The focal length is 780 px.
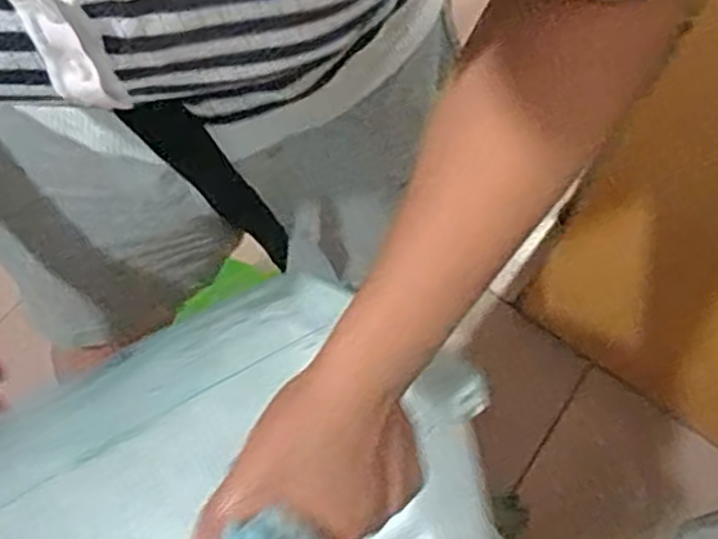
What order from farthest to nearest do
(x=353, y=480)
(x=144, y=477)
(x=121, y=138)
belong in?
1. (x=144, y=477)
2. (x=121, y=138)
3. (x=353, y=480)

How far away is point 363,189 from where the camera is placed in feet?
2.01

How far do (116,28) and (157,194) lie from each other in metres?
0.28

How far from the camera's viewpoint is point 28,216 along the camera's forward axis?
1.923 ft

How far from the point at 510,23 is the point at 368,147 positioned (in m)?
0.24

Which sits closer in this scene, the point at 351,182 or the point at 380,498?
the point at 380,498

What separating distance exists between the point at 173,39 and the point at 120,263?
14.57 inches

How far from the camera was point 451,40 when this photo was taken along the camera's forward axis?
56.2cm

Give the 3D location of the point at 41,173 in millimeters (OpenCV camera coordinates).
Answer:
(-220, -68, 548)

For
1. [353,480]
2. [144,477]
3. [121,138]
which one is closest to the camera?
[353,480]

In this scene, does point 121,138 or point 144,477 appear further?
point 144,477

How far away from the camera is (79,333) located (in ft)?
2.30

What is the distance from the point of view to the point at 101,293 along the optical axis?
0.66 metres

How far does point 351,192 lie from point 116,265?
20.0 cm

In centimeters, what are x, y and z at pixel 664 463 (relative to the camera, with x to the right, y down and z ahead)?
(47.5, 29.9, 119.8)

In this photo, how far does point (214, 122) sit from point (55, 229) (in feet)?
0.67

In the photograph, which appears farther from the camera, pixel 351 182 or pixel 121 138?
pixel 351 182

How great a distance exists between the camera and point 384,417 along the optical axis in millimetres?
375

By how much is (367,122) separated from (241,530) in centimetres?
31.1

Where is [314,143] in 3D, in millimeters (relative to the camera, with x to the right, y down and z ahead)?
(-30, -89, 540)

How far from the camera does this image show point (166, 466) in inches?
23.87

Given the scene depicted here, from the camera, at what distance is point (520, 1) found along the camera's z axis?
1.113ft

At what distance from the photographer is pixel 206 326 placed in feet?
1.91
